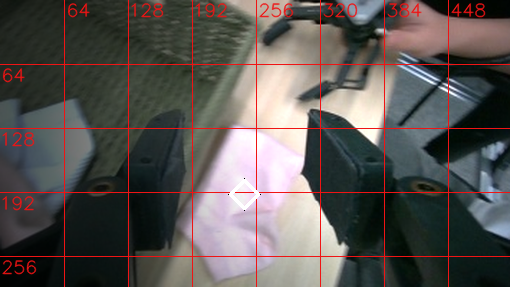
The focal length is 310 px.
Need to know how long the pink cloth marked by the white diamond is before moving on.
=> About 142 mm
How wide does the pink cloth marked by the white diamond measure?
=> About 86 mm
